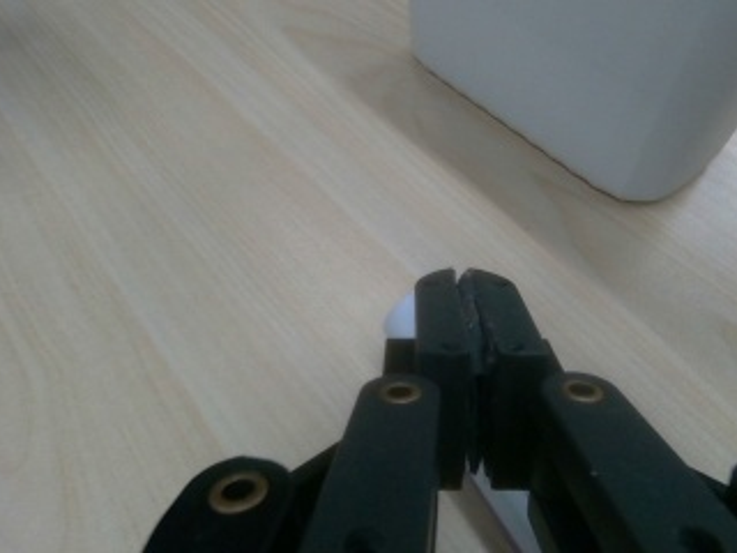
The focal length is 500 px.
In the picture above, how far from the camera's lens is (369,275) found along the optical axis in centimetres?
18.0

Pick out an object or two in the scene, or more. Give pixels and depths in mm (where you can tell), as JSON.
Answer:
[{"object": "white cap", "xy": [397, 314]}, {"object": "grey holder", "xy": [620, 79], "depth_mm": 150}]

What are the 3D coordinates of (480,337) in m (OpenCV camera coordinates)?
(0.020, 0.011, 0.087)

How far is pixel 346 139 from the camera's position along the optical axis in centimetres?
21.6

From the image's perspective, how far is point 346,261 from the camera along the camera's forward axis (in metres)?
0.184

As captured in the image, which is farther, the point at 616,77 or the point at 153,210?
the point at 153,210

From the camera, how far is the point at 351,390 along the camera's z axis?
0.519 feet

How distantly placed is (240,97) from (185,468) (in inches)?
6.37

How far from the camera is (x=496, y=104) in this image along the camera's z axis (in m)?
0.208

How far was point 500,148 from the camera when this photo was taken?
208 mm

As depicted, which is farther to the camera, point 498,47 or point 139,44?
point 139,44

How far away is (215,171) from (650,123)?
0.538 feet

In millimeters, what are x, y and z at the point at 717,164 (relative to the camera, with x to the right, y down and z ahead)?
(146, -47, 196)

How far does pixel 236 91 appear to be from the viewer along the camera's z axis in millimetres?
238

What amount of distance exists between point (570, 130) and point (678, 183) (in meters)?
0.045

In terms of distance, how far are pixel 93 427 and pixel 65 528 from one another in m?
0.028

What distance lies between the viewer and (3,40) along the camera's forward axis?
267 mm
